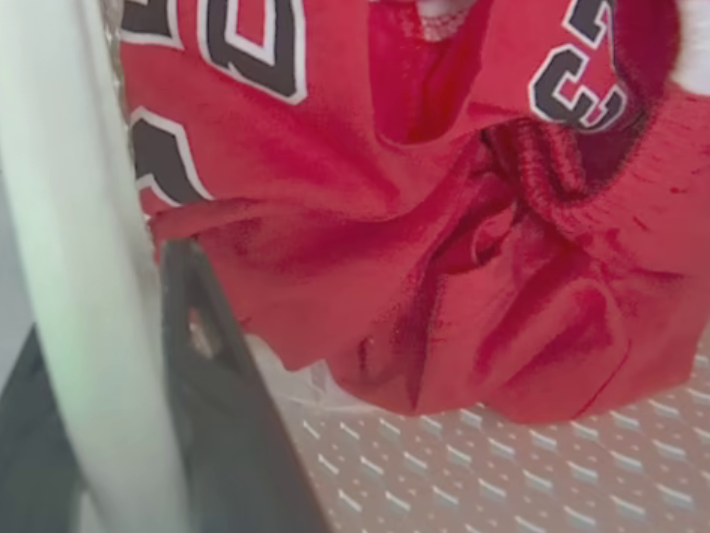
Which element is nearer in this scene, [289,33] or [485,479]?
[289,33]

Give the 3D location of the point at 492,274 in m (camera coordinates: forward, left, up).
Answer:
(0.234, -0.038, -0.002)

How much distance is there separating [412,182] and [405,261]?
0.92 inches

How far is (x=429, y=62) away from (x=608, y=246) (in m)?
0.078

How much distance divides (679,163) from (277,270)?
0.109m

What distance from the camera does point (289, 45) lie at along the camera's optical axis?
187 mm

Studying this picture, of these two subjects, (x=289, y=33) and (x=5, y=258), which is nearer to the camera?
(x=289, y=33)

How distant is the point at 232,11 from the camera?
18.6cm

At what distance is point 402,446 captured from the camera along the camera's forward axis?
0.247 m

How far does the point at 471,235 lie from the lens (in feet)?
0.760

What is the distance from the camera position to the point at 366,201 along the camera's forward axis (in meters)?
0.208

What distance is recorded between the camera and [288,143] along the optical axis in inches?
7.79

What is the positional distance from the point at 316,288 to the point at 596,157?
0.085 meters

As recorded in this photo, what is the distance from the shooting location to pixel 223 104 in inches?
7.65

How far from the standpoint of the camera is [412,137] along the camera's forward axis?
0.206m

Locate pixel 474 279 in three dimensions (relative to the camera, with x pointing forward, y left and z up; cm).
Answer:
(23.2, -3.3, -0.3)

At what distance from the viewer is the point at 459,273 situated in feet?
0.756

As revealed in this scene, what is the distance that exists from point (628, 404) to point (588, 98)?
10.6 cm

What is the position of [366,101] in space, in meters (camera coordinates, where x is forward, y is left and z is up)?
(0.194, -0.003, 0.042)

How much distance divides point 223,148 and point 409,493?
0.113 m
